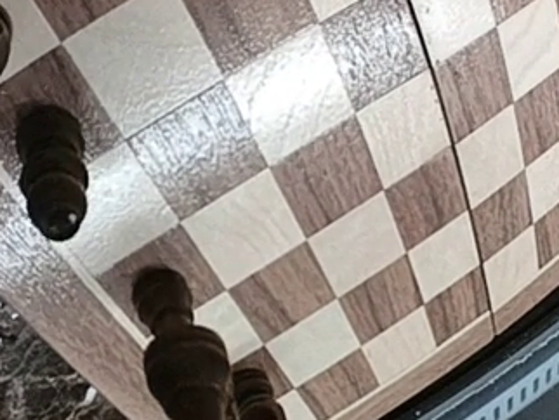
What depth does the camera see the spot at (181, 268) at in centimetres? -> approximately 17.4 centimeters
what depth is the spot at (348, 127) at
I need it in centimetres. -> approximately 17.4 centimeters
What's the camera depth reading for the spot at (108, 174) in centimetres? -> approximately 15.1 centimeters
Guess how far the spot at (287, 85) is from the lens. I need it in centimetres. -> approximately 15.9 centimeters
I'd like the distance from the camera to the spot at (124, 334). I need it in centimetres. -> approximately 17.7 centimeters
